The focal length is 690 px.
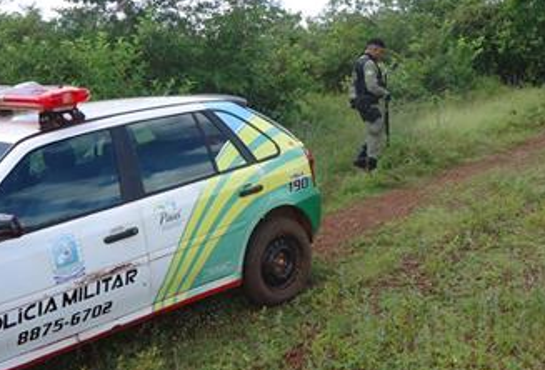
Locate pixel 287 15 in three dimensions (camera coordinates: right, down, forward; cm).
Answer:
(30, -336, 1354)

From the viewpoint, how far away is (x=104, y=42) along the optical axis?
10.5 meters

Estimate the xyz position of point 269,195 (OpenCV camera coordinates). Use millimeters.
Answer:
(-22, 80, 5091)

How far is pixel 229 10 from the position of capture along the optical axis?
11.8 m

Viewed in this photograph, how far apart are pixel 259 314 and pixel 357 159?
186 inches

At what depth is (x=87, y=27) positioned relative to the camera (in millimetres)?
12592

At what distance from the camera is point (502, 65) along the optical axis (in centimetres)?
1718

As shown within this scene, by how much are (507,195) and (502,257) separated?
1897 millimetres

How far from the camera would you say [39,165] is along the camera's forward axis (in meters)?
4.13

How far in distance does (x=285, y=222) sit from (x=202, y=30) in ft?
24.0

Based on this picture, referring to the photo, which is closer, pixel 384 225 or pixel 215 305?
pixel 215 305

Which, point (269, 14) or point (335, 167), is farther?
point (269, 14)

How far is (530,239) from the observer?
621 cm

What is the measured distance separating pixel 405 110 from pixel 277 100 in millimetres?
2519

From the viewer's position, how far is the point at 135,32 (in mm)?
12386

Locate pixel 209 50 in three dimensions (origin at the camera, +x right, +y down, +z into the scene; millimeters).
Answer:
(-1062, -2265, 11592)

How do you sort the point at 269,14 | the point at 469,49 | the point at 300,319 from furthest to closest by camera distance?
1. the point at 469,49
2. the point at 269,14
3. the point at 300,319

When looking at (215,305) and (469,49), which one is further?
(469,49)

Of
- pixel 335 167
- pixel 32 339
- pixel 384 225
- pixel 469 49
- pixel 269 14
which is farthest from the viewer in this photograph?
pixel 469 49

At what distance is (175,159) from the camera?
15.5 ft

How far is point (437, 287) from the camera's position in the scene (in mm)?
5364

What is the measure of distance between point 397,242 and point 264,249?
1.87 metres

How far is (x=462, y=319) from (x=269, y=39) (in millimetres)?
8383
